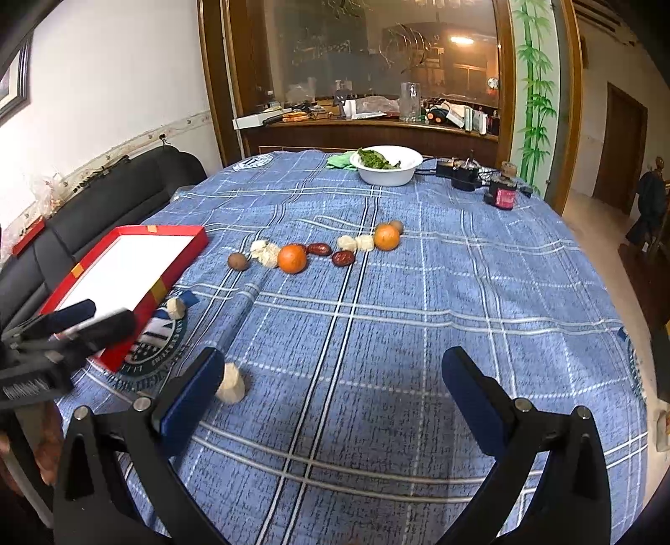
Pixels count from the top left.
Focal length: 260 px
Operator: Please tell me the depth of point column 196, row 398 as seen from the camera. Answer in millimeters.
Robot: 72mm
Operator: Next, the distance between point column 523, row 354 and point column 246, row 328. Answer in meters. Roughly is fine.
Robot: 0.25m
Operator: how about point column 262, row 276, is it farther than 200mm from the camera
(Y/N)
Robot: Y
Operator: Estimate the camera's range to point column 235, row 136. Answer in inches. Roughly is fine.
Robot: 50in
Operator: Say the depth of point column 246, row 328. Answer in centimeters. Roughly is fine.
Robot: 23cm
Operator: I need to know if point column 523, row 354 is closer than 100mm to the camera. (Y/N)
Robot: N
